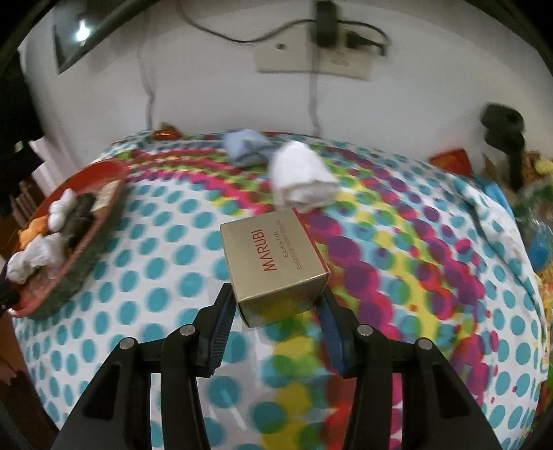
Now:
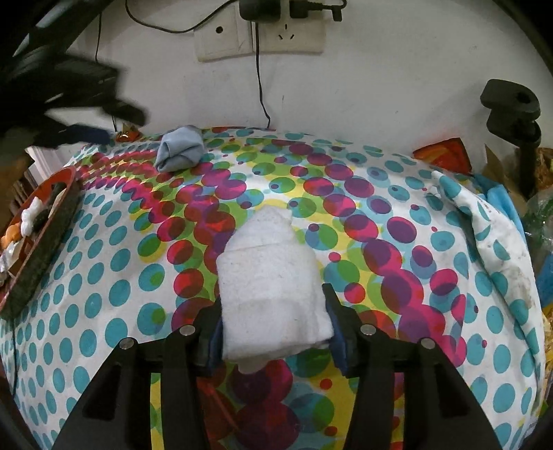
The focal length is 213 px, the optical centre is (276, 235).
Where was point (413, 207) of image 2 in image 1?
[435, 199]
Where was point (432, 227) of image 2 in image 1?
[450, 213]
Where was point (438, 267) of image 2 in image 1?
[457, 239]
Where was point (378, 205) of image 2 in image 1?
[414, 198]
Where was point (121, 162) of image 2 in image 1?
[171, 157]
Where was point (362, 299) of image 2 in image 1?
[418, 256]
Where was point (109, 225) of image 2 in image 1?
[186, 211]
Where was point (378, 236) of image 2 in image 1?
[418, 219]
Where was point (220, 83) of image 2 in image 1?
[275, 94]
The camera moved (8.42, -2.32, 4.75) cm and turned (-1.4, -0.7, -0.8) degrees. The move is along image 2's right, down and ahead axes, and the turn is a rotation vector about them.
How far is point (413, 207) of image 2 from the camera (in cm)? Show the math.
In image 1: (435, 199)
Lens distortion: too large to triangulate
Depth: about 17.0 cm
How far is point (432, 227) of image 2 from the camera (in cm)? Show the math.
In image 1: (450, 213)
Lens distortion: too large to triangulate
Depth: about 15.4 cm
